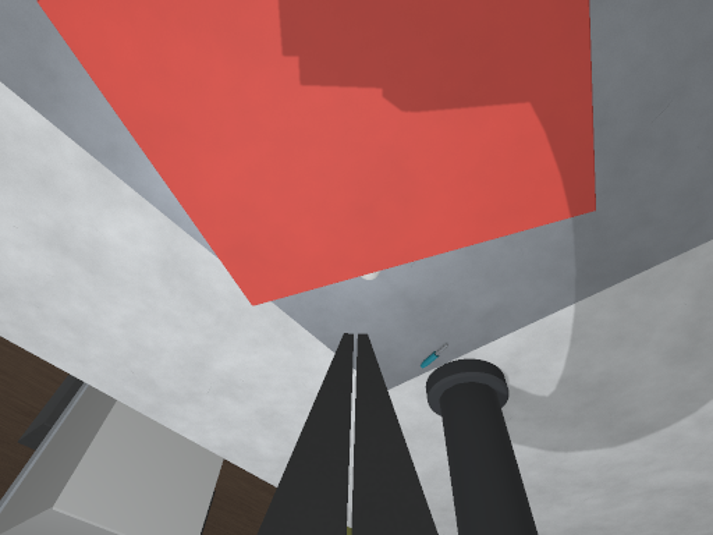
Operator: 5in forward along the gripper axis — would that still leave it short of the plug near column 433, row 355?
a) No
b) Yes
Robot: b
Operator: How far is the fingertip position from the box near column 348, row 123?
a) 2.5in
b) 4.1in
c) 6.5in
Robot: c
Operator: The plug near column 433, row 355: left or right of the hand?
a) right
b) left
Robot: a
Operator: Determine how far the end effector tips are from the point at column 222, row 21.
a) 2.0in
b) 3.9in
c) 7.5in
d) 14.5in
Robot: c
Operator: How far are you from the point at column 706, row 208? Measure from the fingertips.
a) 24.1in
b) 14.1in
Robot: b
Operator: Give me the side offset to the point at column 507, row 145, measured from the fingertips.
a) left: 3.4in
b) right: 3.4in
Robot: b
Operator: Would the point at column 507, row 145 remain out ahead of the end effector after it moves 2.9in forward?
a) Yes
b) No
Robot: a
